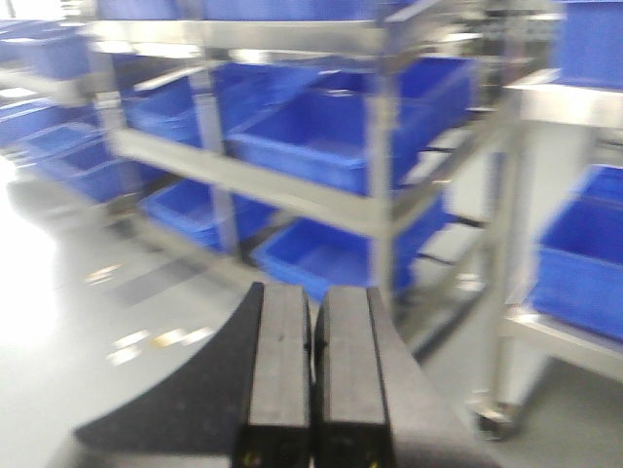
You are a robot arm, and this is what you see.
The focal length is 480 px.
[request] checking depth order, pixel [581, 31] or the shelf seen at [293, 190] nearer the camera? Tell me briefly.
[reply] Pixel [581, 31], by the look of it.
[request] checking depth order, pixel [45, 307] or pixel [83, 399] nearer the camera? Tell me briefly.
[reply] Pixel [83, 399], by the look of it.
[request] checking depth order, pixel [78, 340] or pixel [199, 32] nearer the camera? Tell me briefly.
[reply] Pixel [199, 32], by the look of it.
[request] checking depth order, pixel [155, 367] or pixel [339, 214] nearer the camera? Tell me briefly.
[reply] Pixel [339, 214], by the look of it.
[request] how far between the shelf seen at [293, 190] and pixel [199, 32]
Tell me briefly.
[reply] Close to 0.47 m.
[request] Say how far pixel [581, 31] is from pixel [83, 399]. Tell me briefly.
[reply] About 1.60 m apart.
[request] Pixel [339, 214] to pixel [155, 367], how far? Answer in a sentence.
[reply] That's roughly 0.85 m.
